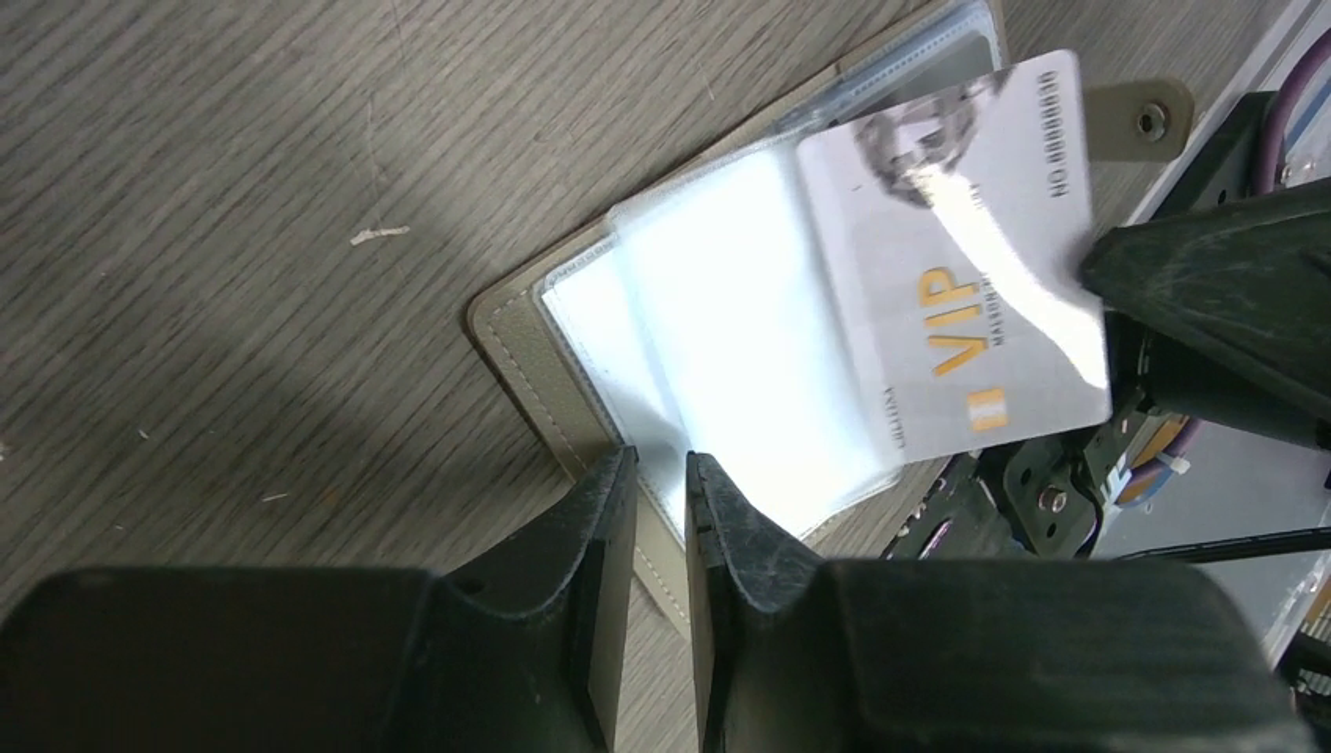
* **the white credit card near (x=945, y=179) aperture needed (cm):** 5.4
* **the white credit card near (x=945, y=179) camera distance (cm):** 14.0
